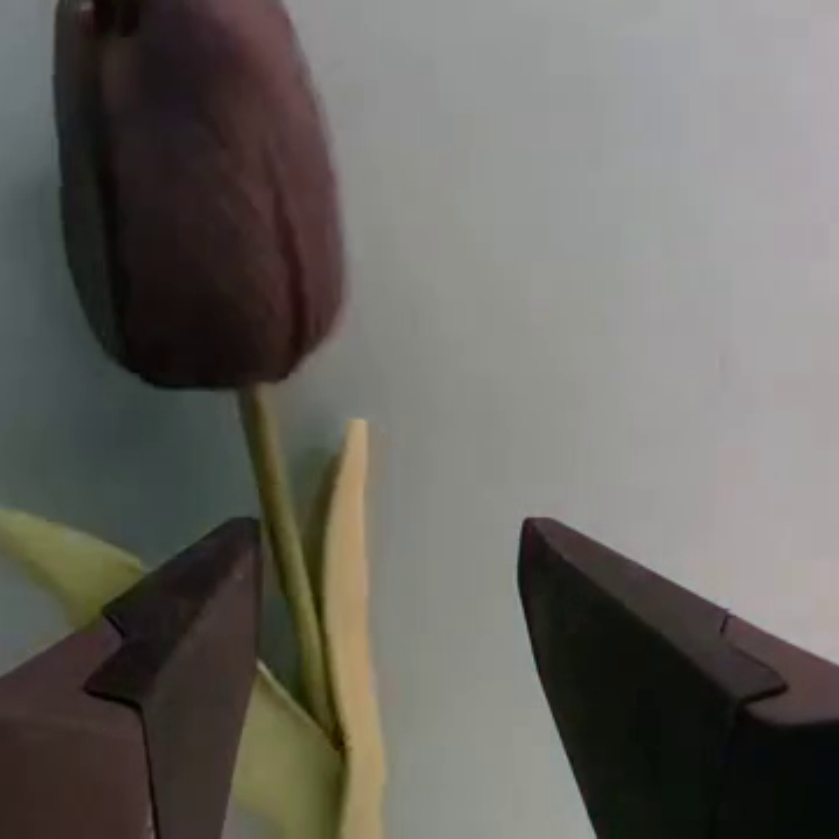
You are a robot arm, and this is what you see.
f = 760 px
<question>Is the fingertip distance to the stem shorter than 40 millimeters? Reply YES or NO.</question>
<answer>YES</answer>
